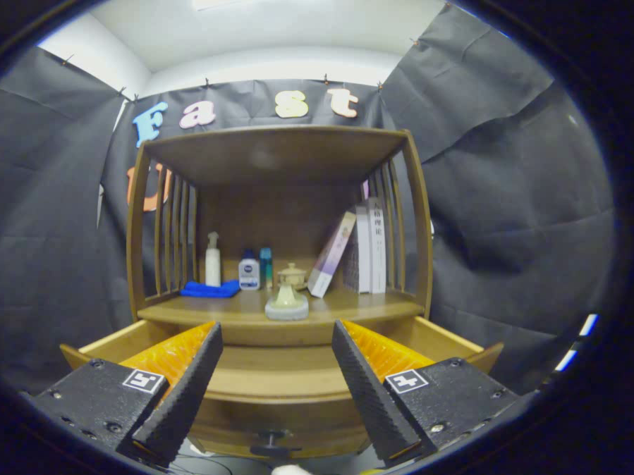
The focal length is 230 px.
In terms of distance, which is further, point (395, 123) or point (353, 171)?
point (395, 123)

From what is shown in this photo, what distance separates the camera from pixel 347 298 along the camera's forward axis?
20.05 inches

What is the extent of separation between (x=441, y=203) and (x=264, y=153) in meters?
0.813

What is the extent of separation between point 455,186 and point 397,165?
37.9 cm

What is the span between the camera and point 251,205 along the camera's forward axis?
0.689 m

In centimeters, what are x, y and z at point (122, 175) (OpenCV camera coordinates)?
(-104.3, -39.4, 84.7)

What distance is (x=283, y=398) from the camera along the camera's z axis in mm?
243

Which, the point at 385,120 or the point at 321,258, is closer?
the point at 321,258

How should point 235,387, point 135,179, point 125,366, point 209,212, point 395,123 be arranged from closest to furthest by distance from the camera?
point 125,366, point 235,387, point 135,179, point 209,212, point 395,123

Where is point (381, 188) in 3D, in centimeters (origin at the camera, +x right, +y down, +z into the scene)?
(17.0, -14.4, 56.3)

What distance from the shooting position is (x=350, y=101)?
111.7 centimetres

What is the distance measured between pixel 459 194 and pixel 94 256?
1734mm

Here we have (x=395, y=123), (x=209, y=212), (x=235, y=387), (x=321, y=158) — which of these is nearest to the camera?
(x=235, y=387)

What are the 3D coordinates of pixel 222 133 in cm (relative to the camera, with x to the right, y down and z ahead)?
(-16.9, -22.6, 35.5)

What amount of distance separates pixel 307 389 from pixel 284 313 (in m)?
0.155

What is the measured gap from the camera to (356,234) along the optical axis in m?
0.568

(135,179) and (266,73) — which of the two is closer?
(135,179)

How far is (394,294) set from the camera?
49.6 centimetres

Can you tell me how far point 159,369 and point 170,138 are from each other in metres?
0.458

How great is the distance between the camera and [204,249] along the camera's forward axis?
2.150 feet

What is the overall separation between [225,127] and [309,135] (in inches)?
35.48

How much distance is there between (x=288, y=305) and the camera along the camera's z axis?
0.359 metres

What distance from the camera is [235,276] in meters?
0.670
